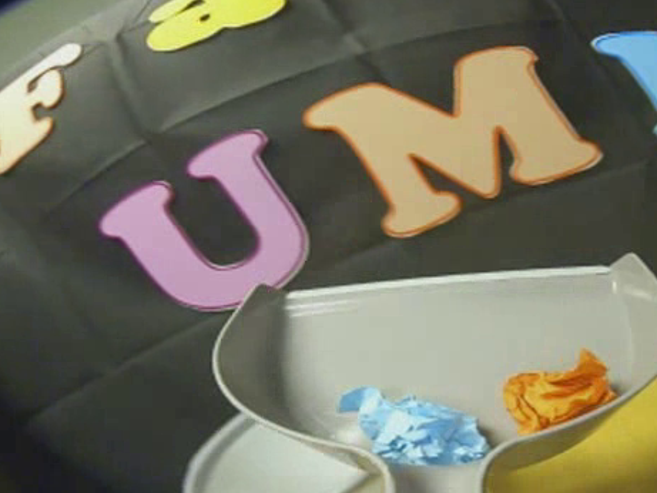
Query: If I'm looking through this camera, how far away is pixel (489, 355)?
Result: approximately 18 centimeters
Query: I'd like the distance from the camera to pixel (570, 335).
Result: approximately 17 centimeters
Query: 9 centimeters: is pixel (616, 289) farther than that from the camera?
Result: yes
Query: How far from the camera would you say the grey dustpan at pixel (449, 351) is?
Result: approximately 19 centimeters
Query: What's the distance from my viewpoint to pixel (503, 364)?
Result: approximately 17 centimeters
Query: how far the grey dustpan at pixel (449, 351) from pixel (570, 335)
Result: approximately 6 centimeters
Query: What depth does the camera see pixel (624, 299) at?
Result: approximately 18 centimeters
